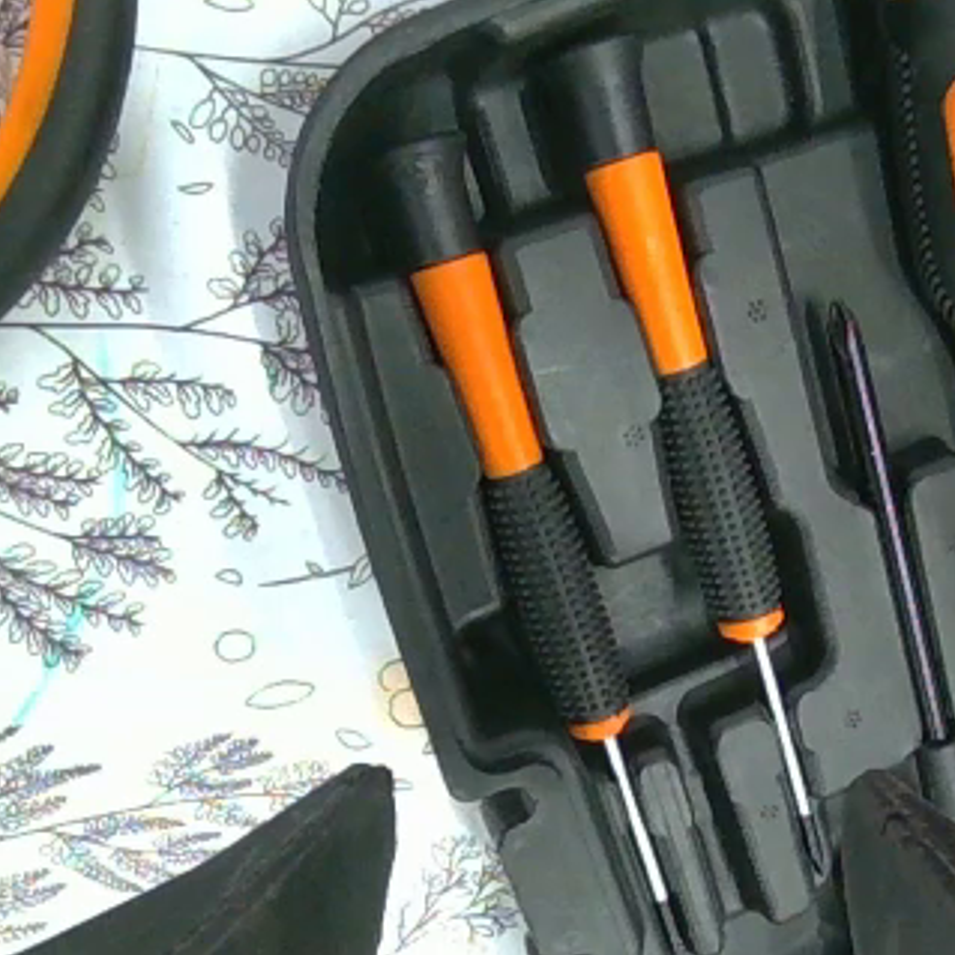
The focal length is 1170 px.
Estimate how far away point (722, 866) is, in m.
0.21
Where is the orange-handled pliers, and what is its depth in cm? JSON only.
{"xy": [31, 184], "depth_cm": 15.4}
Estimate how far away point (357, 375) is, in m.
0.17
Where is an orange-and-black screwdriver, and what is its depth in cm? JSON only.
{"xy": [597, 76], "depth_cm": 16.4}
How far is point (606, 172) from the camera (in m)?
0.17
